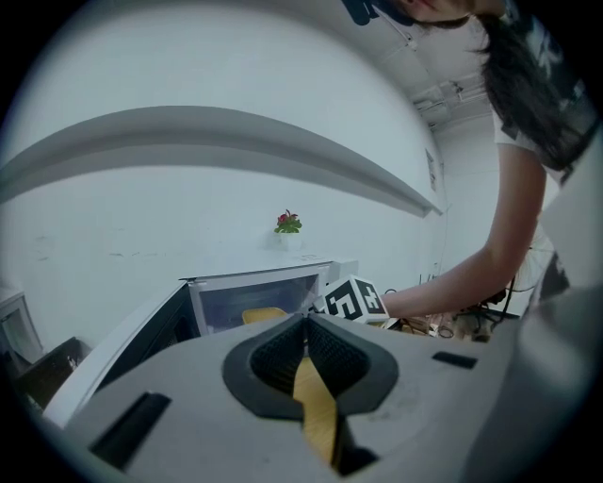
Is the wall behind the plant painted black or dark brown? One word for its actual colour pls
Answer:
White
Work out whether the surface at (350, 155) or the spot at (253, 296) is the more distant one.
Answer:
surface at (350, 155)
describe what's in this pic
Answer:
A fisheye view from a gripper holding something yellow, with an open white box-like unit ahead, a potted flower by a white wall, and a dark-haired person on the right reaching toward a cube with black-and-white markers.
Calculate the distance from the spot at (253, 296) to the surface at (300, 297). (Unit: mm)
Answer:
212
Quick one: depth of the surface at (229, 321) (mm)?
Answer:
389
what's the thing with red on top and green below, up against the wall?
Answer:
It's a small plant with red flowers and green leaves in a white pot.
